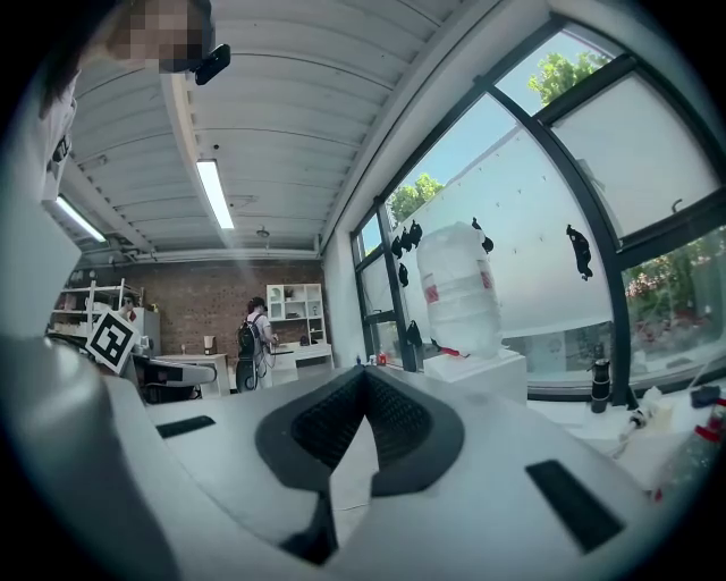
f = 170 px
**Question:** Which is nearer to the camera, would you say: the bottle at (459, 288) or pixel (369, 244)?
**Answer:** the bottle at (459, 288)

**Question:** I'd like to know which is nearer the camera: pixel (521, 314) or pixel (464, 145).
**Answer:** pixel (521, 314)

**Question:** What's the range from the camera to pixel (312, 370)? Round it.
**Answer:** around 10 ft

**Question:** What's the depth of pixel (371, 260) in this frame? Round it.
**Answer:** around 8 ft

